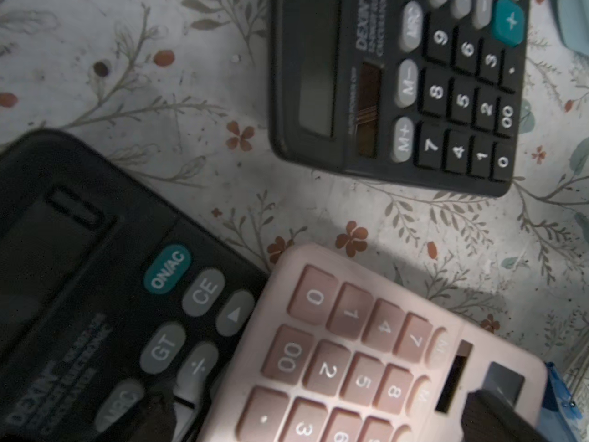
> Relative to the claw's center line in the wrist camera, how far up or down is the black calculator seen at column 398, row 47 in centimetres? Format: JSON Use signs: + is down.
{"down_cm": -9.5}
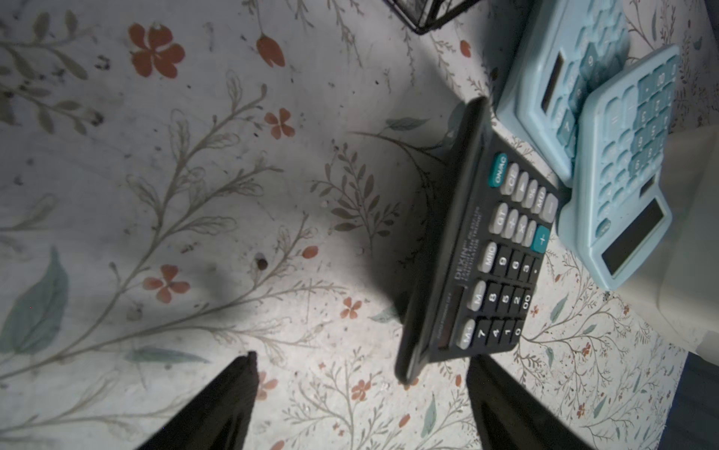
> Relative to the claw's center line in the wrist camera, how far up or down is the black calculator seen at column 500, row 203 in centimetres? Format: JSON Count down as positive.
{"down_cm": -3.4}
